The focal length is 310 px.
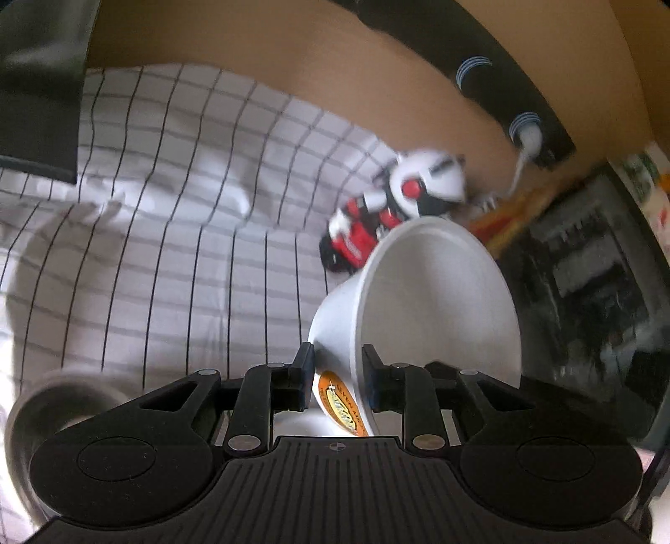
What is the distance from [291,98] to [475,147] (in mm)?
271

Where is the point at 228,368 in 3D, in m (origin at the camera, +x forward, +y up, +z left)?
(0.320, -0.103, 0.118)

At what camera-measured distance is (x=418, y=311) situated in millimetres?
202

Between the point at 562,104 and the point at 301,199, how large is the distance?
44.8 centimetres

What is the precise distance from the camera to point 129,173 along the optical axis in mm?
306

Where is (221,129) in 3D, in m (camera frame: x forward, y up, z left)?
(0.346, 0.184, 0.144)

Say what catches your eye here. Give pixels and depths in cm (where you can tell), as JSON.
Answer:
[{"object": "grey dish", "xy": [45, 401]}, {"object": "dark rack", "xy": [586, 293], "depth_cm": 38.9}, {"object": "white bowl", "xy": [435, 301], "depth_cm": 20.4}, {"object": "checked cloth", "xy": [167, 250], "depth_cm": 34.1}]

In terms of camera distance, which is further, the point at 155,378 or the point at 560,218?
the point at 560,218

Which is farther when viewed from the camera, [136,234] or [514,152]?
[514,152]

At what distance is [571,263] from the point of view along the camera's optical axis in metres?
0.424

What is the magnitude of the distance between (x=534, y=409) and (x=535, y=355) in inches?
20.26

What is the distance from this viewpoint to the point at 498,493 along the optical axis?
0.132 feet

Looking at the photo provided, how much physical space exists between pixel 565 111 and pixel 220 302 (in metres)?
0.587

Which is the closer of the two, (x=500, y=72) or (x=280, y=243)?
(x=500, y=72)

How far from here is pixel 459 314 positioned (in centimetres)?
20.5

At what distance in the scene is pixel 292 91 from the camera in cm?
33.2

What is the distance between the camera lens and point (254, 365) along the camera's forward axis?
13.23 inches

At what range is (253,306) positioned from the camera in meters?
0.374
